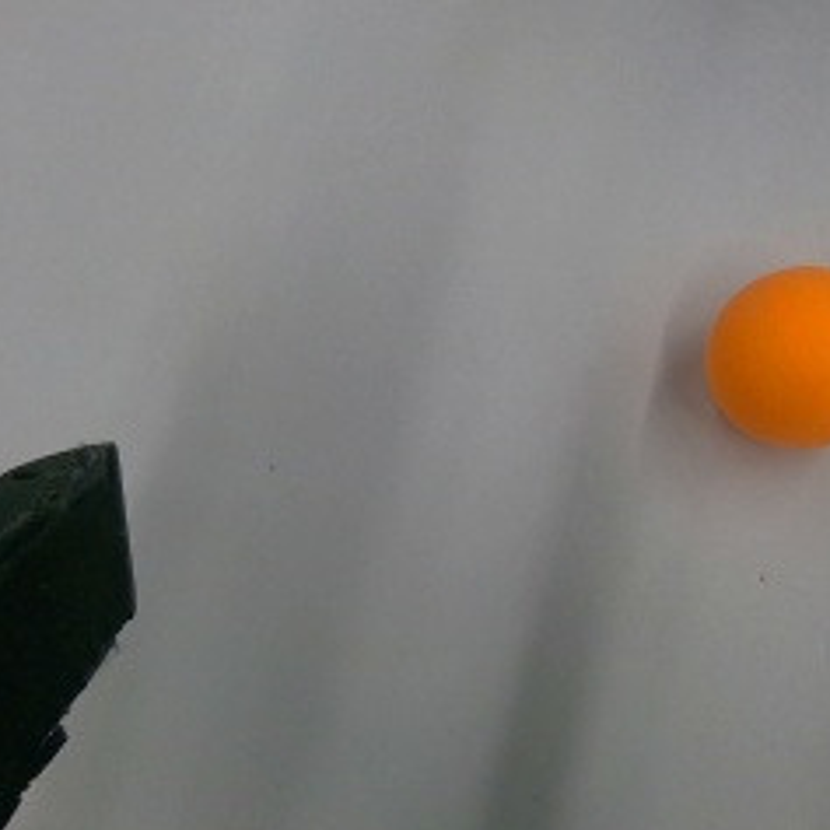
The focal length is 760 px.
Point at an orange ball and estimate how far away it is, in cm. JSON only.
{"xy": [807, 348], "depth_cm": 15.6}
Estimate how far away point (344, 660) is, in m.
0.196
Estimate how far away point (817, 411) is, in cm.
15.9
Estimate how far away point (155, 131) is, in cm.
24.6
